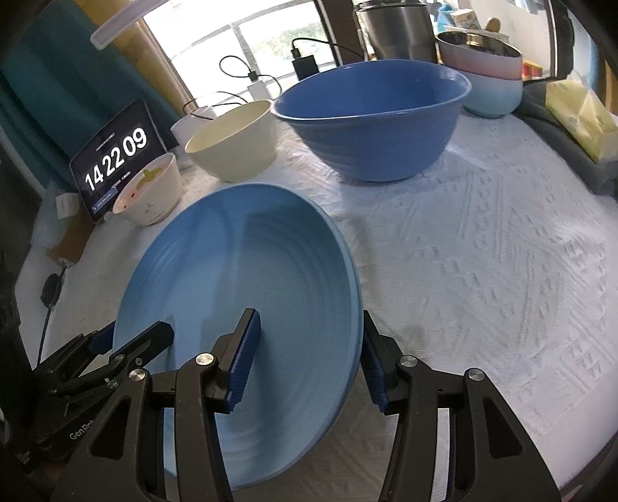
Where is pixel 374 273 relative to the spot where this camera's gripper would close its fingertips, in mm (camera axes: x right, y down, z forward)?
(44, -23, 22)

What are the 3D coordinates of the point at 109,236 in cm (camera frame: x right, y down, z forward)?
(-37.1, -3.0, 33.7)

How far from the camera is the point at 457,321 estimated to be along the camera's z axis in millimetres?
114

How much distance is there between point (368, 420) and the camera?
3.98 inches

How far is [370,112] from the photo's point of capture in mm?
224

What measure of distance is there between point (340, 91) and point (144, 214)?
276 mm

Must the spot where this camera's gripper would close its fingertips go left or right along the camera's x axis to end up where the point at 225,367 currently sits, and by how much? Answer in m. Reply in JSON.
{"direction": "left", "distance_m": 0.029}

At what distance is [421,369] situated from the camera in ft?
0.227

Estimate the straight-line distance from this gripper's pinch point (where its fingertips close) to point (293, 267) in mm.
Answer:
30

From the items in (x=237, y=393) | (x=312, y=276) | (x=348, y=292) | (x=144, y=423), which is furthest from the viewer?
(x=312, y=276)

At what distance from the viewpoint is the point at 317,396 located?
8.8cm

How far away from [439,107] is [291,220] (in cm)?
11.4

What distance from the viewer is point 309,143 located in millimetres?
164

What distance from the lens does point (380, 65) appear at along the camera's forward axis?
0.186 m

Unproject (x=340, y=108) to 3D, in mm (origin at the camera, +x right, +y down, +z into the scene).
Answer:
(38, -155, 221)

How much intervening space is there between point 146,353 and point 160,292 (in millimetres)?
65

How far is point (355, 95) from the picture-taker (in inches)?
8.45

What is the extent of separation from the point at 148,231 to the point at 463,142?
41.1 centimetres

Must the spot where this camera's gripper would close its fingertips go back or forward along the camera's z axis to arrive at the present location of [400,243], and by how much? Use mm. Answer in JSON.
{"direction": "forward", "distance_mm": 28}

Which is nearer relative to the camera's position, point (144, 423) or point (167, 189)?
point (144, 423)

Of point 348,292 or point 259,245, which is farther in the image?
point 259,245

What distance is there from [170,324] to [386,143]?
18.9cm

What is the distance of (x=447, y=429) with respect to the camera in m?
0.082

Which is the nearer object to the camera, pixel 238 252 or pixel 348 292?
pixel 348 292

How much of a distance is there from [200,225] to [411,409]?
186 mm

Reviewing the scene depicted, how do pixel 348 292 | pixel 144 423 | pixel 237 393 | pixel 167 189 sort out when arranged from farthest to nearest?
pixel 167 189, pixel 348 292, pixel 237 393, pixel 144 423

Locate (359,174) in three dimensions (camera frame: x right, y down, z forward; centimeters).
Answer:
(4.2, -6.1, 17.6)
